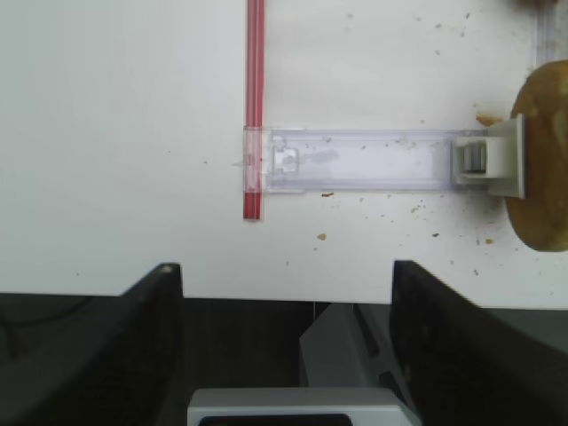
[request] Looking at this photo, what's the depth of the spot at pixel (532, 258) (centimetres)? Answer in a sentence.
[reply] The picture puts the spot at pixel (532, 258) at a depth of 25.5 cm.
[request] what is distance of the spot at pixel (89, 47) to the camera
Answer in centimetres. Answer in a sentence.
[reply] The distance between the lens and the spot at pixel (89, 47) is 26.0 cm.
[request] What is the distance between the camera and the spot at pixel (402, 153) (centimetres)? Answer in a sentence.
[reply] Looking through the camera, the spot at pixel (402, 153) is about 25.5 cm away.
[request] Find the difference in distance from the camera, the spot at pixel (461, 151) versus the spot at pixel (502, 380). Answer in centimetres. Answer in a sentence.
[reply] The distance from the camera to the spot at pixel (461, 151) exceeds that to the spot at pixel (502, 380) by 17.9 cm.
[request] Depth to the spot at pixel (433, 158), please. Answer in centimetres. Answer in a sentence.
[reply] The camera is separated from the spot at pixel (433, 158) by 25.5 cm.
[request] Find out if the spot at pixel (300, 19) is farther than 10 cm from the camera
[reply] Yes
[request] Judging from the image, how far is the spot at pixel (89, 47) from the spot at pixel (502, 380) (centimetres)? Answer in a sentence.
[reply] A string stretched from the spot at pixel (89, 47) to the spot at pixel (502, 380) would measure 27.0 cm.
